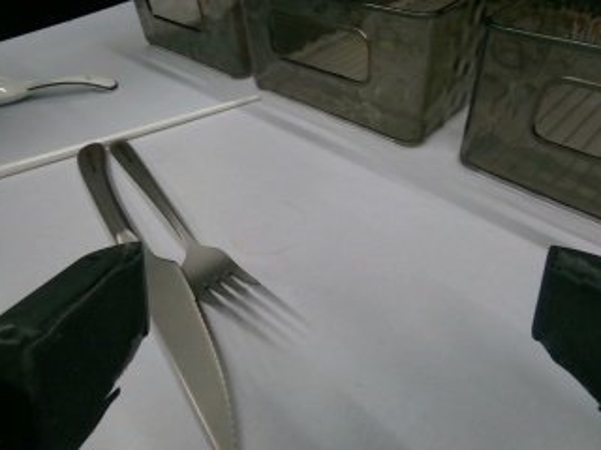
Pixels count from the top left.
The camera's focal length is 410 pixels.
**Question:** Identify whichever of the serrated steel knife at (183, 338) and the steel fork at (183, 240) lies farther from the camera. Answer in a sentence.
**Answer:** The steel fork is the farther one.

**Question:** How far from the camera would you say the spot at pixel (79, 188) is? No need to be exact. Answer in a sentence.
**Answer:** The depth is 10 in.

**Question:** Depth to the spot at pixel (585, 409), please. No need to be exact. Tell me briefly.
**Answer:** Around 5 in.

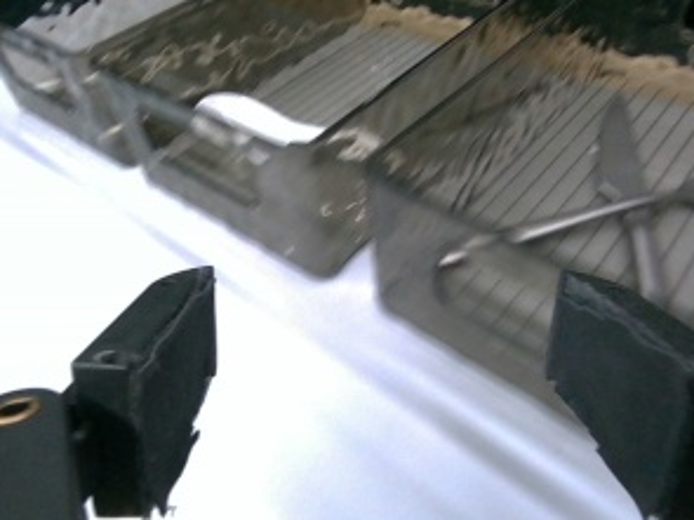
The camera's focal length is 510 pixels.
**Question:** Identify whichever of the knife at (624, 180) and the spot at pixel (499, 283) lies farther from the camera. Answer in a sentence.
**Answer:** The knife at (624, 180) is the farther one.

**Question:** How far from the camera would you say the spot at pixel (330, 88) is? No need to be exact. Answer in a sentence.
**Answer:** The depth is 14 in.

**Question:** Depth to the spot at pixel (243, 38), please. No need to be exact. Tell me briefly.
**Answer:** Around 13 in.

